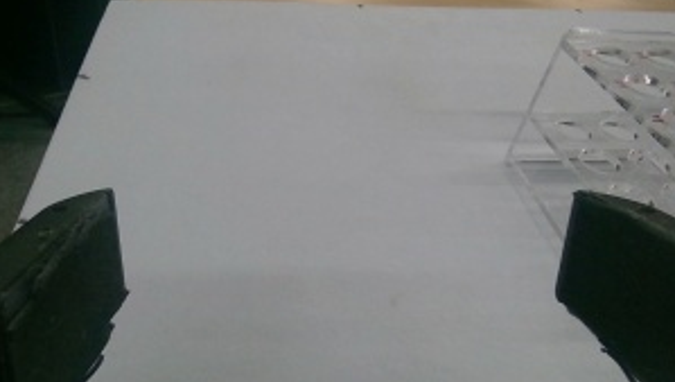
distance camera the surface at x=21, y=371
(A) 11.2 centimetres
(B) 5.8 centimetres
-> B
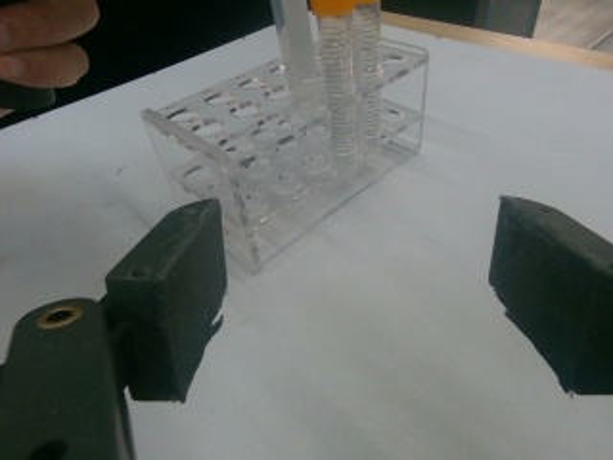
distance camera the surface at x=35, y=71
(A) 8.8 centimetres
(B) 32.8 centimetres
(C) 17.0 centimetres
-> C
